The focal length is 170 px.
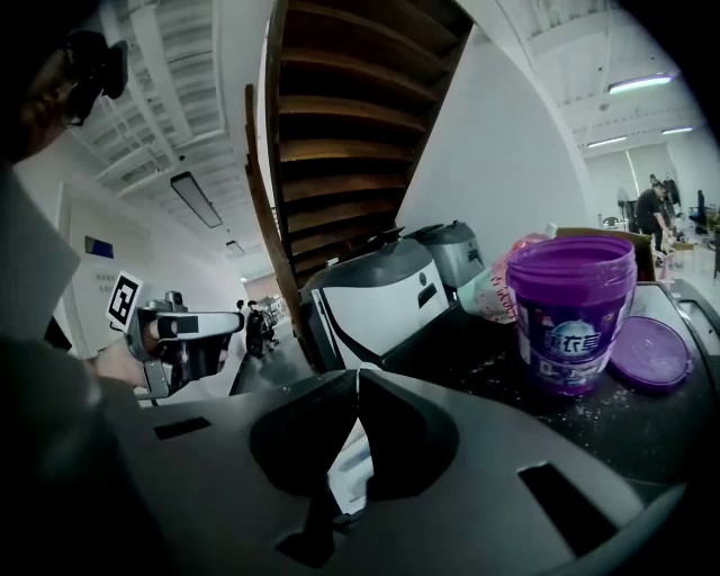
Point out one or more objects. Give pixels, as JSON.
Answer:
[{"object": "open purple detergent tub", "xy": [569, 311]}]

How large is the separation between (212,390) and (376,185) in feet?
9.150

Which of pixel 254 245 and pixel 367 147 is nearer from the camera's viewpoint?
pixel 367 147

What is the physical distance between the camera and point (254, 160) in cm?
110.3

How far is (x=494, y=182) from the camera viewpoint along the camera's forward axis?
91.5 centimetres

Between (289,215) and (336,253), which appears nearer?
(289,215)

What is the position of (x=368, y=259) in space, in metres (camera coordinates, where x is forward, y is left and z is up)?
(0.593, -0.036, 0.101)

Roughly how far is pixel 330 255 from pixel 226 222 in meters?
2.437

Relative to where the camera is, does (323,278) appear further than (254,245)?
No

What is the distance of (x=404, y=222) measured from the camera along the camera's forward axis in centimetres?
177.6

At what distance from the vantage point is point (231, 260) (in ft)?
13.176

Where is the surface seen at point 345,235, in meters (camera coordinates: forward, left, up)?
(1.752, 0.130, 0.552)

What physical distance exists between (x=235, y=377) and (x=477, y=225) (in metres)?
3.605

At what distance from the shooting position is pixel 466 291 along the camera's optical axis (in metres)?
0.370

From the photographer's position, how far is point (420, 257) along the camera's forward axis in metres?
0.658

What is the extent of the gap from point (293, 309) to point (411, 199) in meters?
1.614

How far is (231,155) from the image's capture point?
128.3 cm

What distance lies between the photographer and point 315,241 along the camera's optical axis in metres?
1.604
